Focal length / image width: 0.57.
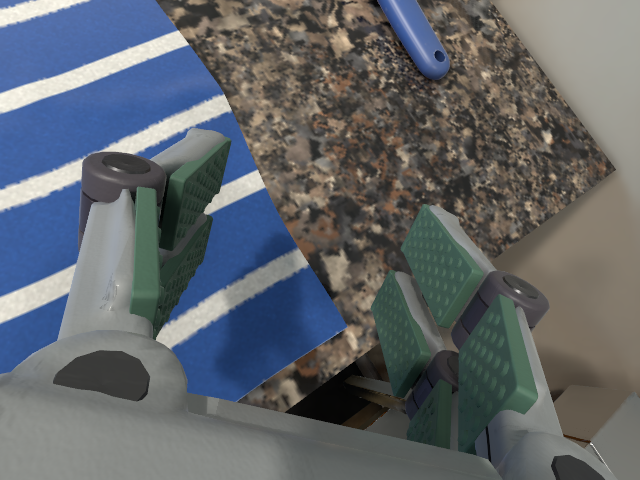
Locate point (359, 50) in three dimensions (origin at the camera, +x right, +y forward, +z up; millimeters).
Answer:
(27, 258, 131)

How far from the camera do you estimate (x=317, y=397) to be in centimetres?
105.7

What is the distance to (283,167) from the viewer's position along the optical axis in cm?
22.0

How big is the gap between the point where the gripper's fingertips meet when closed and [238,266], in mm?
79

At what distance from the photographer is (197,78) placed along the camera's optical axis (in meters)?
0.220

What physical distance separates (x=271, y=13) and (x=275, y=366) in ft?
0.733

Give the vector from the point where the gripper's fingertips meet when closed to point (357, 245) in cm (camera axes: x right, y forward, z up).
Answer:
(2.6, 8.8, 0.0)

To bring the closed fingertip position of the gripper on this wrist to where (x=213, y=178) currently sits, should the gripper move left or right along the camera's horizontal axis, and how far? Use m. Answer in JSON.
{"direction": "left", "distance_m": 0.029}

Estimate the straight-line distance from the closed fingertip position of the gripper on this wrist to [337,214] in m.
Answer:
0.094

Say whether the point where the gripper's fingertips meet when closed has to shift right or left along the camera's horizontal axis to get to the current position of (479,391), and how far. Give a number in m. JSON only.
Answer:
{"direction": "right", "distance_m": 0.035}

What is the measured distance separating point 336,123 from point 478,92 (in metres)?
0.118

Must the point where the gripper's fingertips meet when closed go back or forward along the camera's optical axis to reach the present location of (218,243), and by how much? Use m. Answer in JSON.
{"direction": "forward", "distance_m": 0.068}

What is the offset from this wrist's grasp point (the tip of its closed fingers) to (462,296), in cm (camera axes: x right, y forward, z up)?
(4.2, -2.9, -1.2)

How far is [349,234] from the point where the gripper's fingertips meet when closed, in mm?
92

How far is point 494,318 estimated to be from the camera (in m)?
0.082

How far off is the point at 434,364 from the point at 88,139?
0.653 ft

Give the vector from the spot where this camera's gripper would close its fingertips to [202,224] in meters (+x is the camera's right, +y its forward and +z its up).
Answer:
(-0.037, 0.001, 0.009)

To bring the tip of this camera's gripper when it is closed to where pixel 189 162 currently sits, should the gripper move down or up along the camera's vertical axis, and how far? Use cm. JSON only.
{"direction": "up", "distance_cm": 2.3}

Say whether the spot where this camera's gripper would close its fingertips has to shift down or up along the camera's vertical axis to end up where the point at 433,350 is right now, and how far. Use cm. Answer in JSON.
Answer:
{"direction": "down", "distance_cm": 3.1}

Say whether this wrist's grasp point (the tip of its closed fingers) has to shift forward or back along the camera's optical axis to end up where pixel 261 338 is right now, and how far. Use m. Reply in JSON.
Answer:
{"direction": "forward", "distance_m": 0.060}
